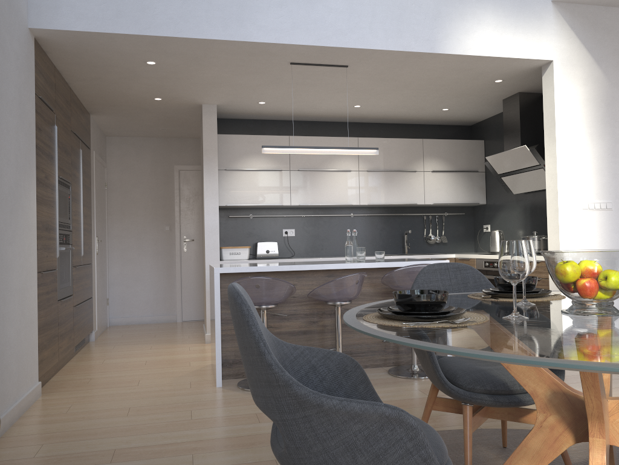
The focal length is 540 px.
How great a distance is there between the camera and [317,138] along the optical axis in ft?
20.3

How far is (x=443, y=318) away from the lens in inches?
57.0

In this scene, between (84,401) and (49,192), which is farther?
(49,192)

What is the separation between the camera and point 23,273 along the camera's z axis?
3396mm

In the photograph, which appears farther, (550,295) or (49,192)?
(49,192)

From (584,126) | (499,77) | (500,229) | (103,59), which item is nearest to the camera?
(103,59)

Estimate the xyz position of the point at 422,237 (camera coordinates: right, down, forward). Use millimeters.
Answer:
(1428, 57, 6792)

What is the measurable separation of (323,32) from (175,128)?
3233 mm

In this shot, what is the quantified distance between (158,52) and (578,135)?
3.52 metres

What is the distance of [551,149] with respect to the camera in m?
4.56

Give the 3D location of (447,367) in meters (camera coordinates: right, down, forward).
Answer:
(0.57, 0.55, 2.21)

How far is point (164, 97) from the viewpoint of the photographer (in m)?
5.36

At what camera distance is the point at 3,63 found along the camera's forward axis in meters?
3.10

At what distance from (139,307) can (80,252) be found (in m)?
2.05

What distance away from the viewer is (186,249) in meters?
7.29

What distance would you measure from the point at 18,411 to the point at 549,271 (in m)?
3.08

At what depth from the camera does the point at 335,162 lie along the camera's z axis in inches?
245

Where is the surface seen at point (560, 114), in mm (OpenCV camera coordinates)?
(2110, -995, 4515)

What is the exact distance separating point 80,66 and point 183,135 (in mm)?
2819

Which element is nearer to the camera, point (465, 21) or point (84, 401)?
point (84, 401)

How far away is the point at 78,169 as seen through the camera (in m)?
5.21

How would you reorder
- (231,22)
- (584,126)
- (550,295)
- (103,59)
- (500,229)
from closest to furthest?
(550,295) → (231,22) → (103,59) → (584,126) → (500,229)

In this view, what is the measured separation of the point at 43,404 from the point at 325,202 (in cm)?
362
